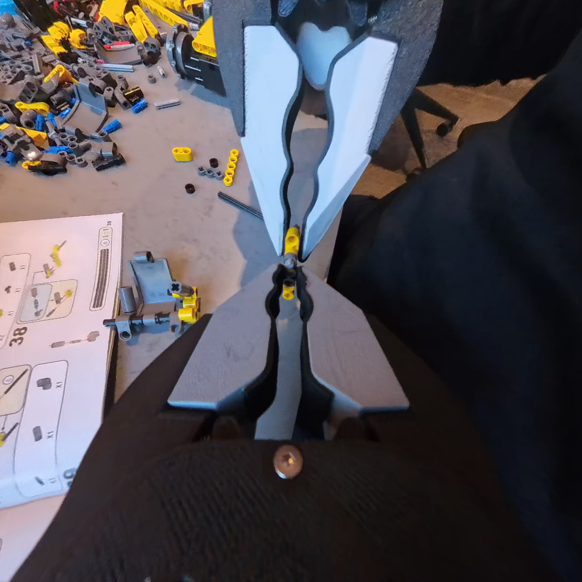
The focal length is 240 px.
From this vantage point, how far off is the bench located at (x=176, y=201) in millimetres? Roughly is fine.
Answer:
around 204 mm
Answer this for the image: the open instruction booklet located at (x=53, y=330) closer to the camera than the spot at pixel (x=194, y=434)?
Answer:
nope
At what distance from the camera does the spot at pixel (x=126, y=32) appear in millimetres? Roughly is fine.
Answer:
around 261 mm
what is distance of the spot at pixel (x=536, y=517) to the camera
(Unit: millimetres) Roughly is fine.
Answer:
around 95 mm
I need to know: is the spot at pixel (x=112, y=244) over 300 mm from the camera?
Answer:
nope
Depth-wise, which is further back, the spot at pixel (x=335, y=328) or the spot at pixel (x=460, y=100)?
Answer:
the spot at pixel (x=460, y=100)
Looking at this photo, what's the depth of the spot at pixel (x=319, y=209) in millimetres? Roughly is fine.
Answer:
around 128 mm
